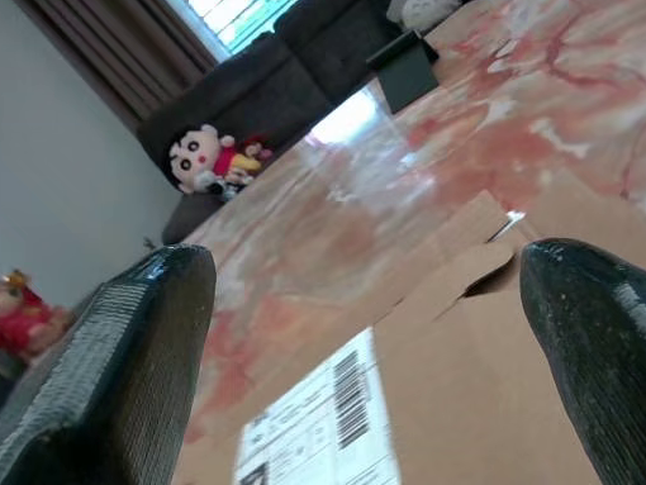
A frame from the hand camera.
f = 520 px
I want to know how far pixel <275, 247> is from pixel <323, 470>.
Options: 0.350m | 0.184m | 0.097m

0.350m

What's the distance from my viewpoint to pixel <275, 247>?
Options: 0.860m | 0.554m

0.554m

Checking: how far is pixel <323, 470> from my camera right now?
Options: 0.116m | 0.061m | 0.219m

0.219m

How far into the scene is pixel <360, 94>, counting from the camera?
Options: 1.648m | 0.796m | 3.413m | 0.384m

0.796m

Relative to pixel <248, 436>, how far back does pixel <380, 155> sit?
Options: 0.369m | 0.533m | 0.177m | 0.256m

0.256m

